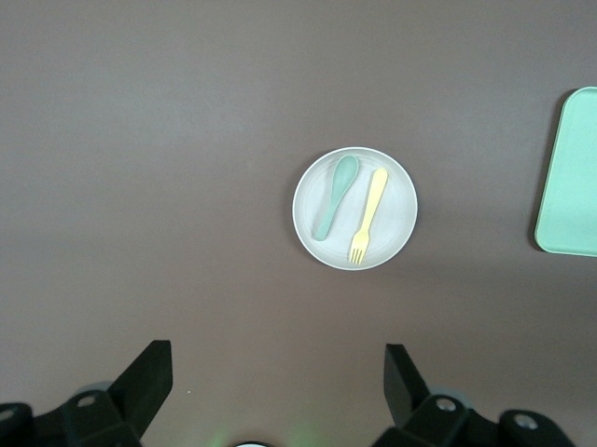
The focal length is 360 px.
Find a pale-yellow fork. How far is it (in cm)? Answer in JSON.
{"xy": [367, 214], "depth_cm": 59.3}
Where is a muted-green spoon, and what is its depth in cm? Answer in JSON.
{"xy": [336, 196], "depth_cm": 58.3}
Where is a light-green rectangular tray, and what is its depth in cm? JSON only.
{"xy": [571, 177], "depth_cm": 58.1}
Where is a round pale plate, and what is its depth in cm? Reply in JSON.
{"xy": [399, 200], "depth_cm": 59.2}
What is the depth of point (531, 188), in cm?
59.0
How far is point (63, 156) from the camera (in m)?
0.586
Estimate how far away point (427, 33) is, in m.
0.549
